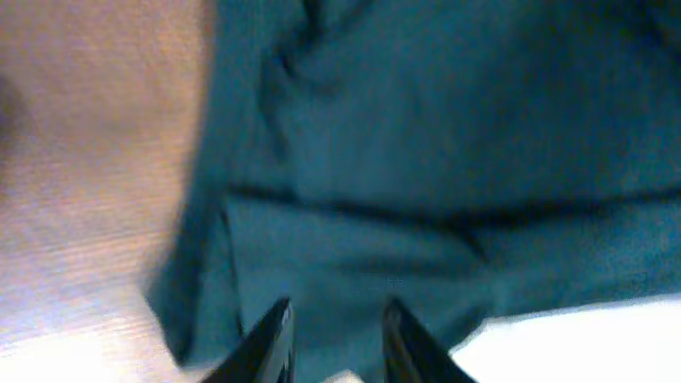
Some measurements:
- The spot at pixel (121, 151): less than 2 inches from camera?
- No
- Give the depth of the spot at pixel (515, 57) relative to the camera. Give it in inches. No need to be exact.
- About 8 inches
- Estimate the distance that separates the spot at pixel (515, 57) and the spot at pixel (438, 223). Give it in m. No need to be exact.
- About 0.11 meters
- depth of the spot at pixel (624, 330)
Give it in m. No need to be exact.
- About 0.25 meters
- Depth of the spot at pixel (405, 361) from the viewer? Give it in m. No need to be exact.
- About 0.06 meters
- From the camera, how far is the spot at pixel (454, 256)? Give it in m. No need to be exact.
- About 0.20 meters
